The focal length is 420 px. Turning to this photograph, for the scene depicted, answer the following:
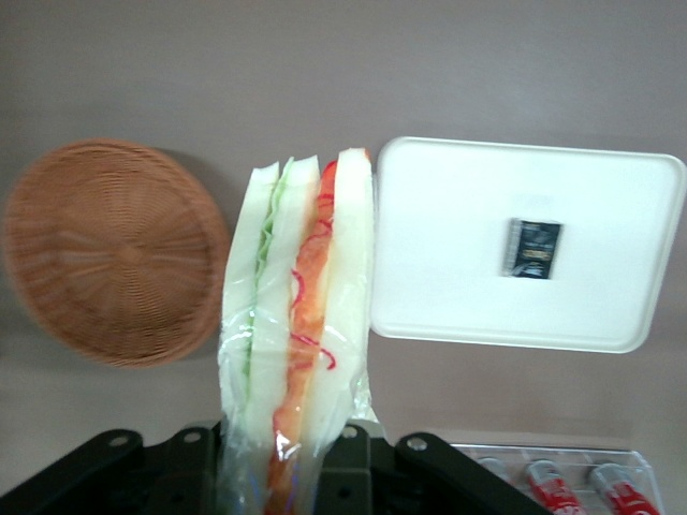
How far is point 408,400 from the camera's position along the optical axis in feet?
1.98

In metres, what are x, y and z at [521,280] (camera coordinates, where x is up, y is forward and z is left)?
(-0.023, 0.552, -0.232)

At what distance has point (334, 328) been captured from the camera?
133mm

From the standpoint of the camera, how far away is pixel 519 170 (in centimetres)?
51.8

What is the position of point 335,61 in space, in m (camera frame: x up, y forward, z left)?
(0.243, 0.500, 0.013)

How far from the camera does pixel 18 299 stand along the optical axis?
1.953 ft

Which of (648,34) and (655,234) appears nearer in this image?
(648,34)

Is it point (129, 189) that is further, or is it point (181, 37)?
point (129, 189)

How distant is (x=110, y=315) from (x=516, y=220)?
0.56 metres

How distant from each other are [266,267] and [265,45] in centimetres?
45.0

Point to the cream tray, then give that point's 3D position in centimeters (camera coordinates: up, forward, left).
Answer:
[451,247], at (2.1, 54.5, -13.7)

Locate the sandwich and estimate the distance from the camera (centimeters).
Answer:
(301, 311), 13.2 centimeters

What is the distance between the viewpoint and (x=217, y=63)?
1.662 ft

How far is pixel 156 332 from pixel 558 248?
0.55m

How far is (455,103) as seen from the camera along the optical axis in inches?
19.86

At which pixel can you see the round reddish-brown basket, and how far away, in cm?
(107,252), 55.8 cm

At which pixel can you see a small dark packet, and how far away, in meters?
(534, 247), 0.536 meters

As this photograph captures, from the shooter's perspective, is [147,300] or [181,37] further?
[147,300]

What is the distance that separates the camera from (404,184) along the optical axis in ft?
1.74

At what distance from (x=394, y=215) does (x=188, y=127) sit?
28.5 centimetres

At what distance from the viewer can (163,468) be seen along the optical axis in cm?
10.3
